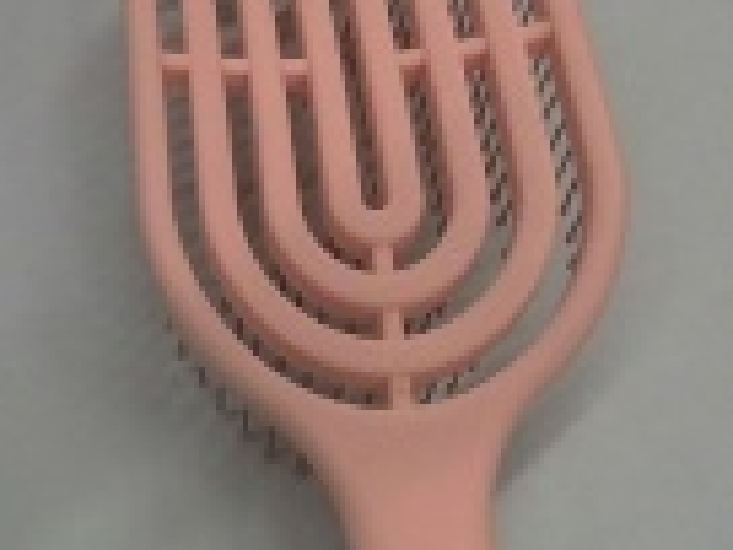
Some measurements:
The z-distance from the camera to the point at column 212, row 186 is 0.173 m.
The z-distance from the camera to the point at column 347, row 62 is 0.194 m.
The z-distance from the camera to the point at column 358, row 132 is 0.190 m.
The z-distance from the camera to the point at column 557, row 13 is 0.197 m.
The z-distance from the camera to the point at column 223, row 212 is 0.172 m.
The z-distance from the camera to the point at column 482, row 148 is 0.188 m.
